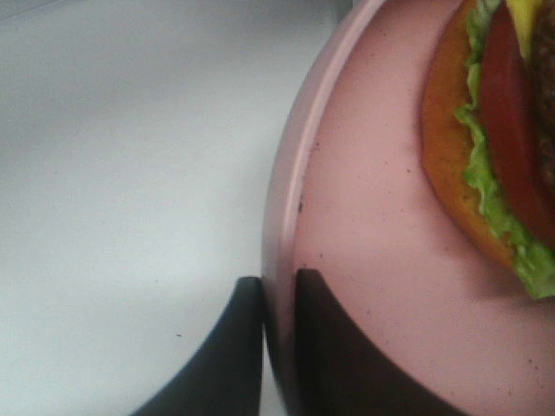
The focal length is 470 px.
Operator: Okay, pixel (64, 388) versus pixel (247, 122): which one's closer to the camera?
Robot: Pixel (64, 388)
Operator: What is the distance between the camera and pixel (182, 306)?
Robot: 228 mm
Operator: What's the camera's distance to pixel (164, 189)?
Robot: 223 mm
Operator: What's the distance from my viewpoint to pixel (29, 117)?
Robot: 198 mm
